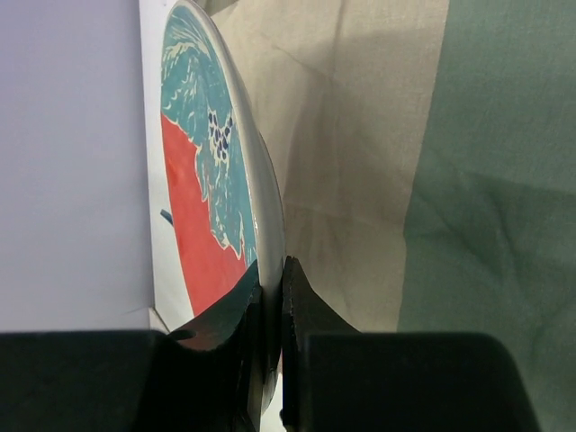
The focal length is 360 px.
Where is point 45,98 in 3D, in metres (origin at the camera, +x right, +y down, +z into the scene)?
(-0.398, -0.195, 0.572)

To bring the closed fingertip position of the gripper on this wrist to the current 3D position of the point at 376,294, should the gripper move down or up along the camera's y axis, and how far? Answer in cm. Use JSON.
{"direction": "down", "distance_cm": 3.0}

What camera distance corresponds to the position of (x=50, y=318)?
67.7 centimetres

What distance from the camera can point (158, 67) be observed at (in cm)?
55.6

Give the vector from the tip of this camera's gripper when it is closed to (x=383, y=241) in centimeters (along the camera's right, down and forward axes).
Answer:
(6.3, -0.5, 6.9)

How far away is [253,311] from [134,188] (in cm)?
67.9

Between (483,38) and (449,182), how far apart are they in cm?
6.7

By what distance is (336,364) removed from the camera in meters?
0.03

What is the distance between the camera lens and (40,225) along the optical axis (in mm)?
621

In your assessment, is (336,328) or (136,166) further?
(136,166)

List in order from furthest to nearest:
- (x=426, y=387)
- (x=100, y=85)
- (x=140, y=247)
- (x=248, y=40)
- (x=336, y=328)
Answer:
(x=140, y=247) > (x=100, y=85) > (x=248, y=40) > (x=336, y=328) > (x=426, y=387)

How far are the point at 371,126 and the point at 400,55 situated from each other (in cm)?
4.1

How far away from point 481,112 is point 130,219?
26.78 inches

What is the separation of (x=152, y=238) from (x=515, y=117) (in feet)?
2.24

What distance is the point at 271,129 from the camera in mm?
305

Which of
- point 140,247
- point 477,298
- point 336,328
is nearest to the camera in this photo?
point 336,328

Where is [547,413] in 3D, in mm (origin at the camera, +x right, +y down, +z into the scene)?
(114, 86, 155)

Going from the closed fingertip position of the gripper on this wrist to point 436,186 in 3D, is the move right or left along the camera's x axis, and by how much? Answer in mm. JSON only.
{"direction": "right", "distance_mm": 81}

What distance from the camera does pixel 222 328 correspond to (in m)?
0.08

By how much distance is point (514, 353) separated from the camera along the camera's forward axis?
163mm

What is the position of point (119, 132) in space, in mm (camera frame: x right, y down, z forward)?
(-313, -158, 649)

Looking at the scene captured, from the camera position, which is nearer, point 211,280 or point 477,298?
point 477,298

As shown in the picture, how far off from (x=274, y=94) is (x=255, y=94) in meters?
0.03

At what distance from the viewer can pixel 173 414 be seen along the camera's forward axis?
34 mm

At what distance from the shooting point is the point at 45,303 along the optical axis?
66.4 centimetres

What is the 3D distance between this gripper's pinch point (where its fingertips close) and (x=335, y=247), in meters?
0.11

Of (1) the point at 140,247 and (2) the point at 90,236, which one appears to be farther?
(1) the point at 140,247
